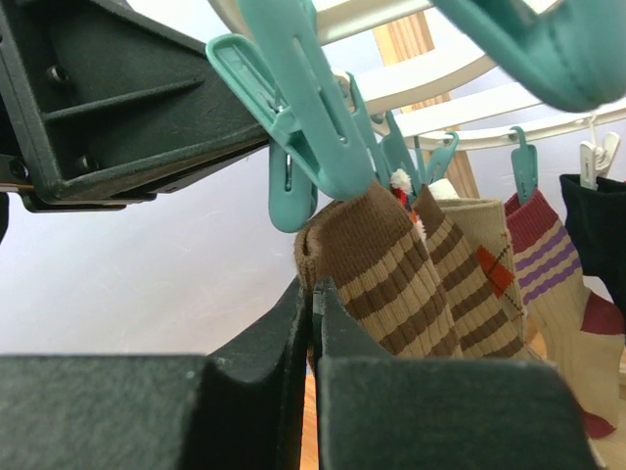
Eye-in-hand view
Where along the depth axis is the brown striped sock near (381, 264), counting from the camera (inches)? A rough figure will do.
6in
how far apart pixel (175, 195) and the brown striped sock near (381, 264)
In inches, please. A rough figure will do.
23in
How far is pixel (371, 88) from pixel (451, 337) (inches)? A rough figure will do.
5in
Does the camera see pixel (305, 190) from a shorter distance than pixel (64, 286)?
yes
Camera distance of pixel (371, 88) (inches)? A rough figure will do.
8in
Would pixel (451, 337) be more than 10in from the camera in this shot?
no
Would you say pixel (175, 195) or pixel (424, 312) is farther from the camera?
pixel (175, 195)
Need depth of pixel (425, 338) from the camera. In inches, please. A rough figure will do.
7in
